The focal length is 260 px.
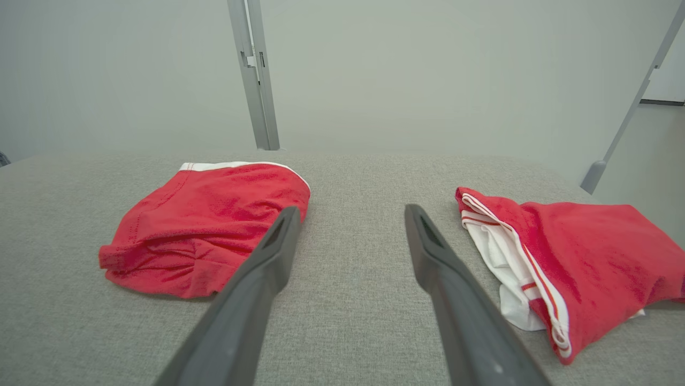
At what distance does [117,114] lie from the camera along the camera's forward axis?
786mm

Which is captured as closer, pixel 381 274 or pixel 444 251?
pixel 444 251

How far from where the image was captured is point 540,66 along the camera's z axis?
626 millimetres

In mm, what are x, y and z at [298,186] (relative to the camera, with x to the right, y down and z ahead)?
(-46, -6, 282)

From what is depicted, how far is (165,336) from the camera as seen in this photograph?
0.630 feet

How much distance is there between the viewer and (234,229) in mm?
224

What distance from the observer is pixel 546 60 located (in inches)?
24.35

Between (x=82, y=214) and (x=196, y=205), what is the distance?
182 mm

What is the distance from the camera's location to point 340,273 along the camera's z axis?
0.777 ft

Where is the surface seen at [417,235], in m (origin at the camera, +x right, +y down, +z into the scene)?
(0.025, 0.015, 0.090)

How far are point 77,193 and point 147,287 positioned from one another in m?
0.256

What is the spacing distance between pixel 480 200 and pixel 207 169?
302 mm

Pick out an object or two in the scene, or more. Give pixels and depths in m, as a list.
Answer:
- folded garment [209,225]: 0.226 m

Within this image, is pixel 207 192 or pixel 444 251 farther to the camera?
pixel 207 192

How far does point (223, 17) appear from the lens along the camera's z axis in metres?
0.627

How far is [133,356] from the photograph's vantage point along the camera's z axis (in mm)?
181

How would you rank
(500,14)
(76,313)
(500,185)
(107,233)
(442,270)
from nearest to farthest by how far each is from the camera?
(442,270) < (76,313) < (107,233) < (500,185) < (500,14)

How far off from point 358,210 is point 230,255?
148 millimetres
